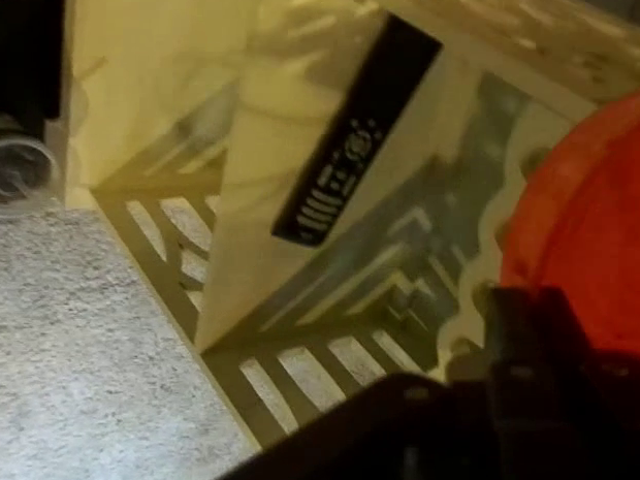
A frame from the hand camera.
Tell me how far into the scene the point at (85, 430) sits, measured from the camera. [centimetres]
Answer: 185.9 centimetres
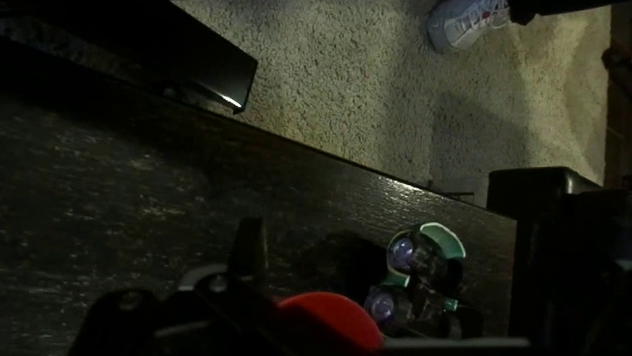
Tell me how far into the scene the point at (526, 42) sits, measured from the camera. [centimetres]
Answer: 124.8 centimetres
